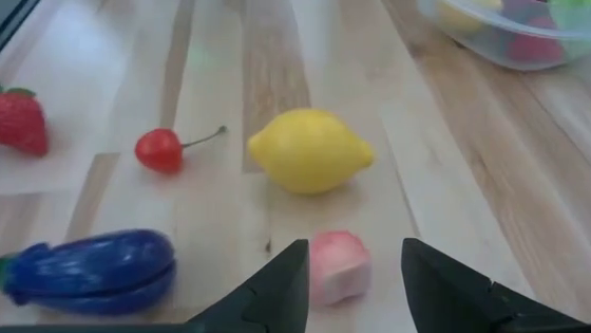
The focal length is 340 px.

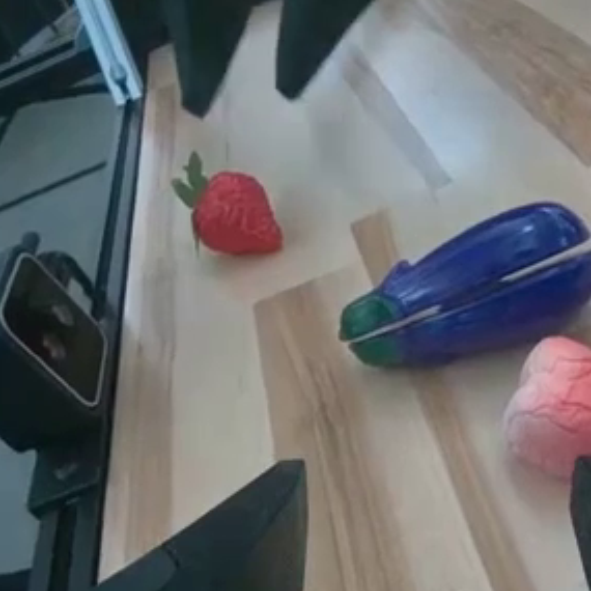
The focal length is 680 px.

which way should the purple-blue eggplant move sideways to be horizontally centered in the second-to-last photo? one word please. Right
